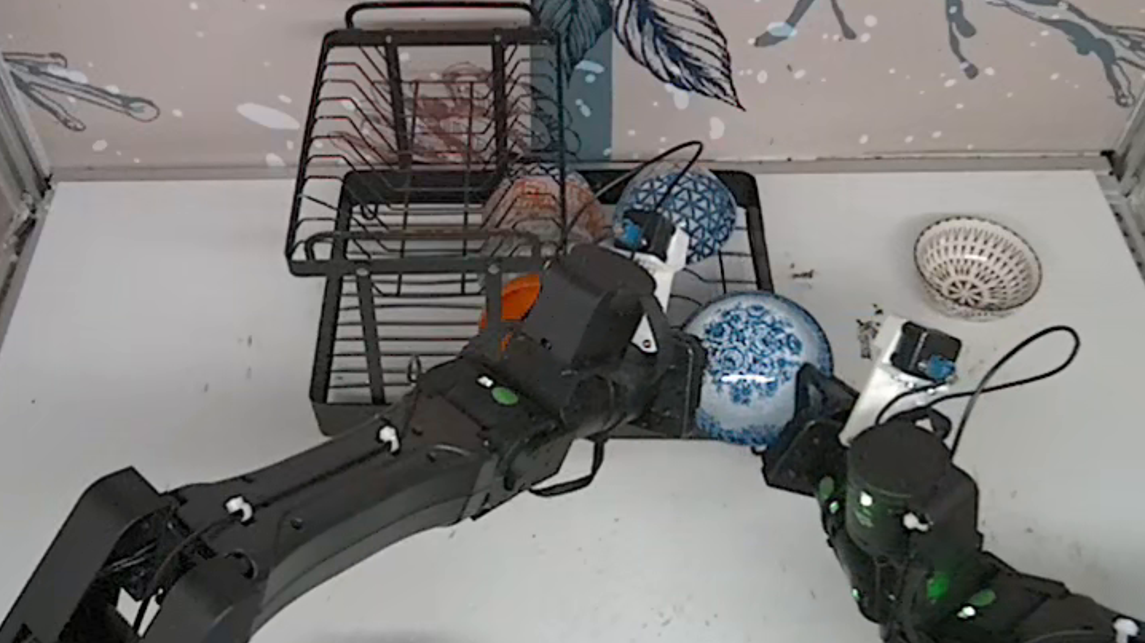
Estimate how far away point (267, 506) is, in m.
0.523
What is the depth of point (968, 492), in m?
0.638
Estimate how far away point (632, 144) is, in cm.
127.6
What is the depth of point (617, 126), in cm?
127.1
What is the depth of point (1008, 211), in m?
1.232
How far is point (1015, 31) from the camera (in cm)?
117.6
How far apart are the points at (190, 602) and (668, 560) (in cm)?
56.0
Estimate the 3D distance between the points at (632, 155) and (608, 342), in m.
0.625
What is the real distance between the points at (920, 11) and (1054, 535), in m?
0.521
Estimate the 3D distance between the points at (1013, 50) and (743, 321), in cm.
53.9
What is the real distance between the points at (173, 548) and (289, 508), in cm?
5.3
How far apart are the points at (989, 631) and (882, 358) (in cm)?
18.8
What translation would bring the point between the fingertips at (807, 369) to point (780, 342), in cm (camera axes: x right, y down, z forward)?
-1.7, -1.9, 1.4
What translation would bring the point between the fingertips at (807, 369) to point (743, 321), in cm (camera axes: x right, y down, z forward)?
-4.5, -3.5, 1.3
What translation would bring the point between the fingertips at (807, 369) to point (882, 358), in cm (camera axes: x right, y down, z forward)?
2.3, -1.7, -10.5
